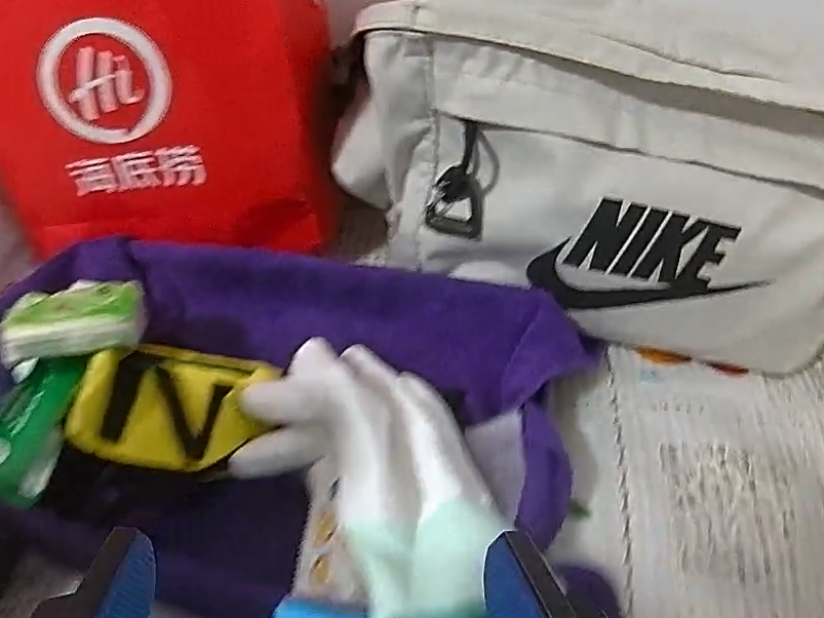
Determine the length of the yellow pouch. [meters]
0.097 meters or so.
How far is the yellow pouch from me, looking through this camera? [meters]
The depth is 0.312 meters.
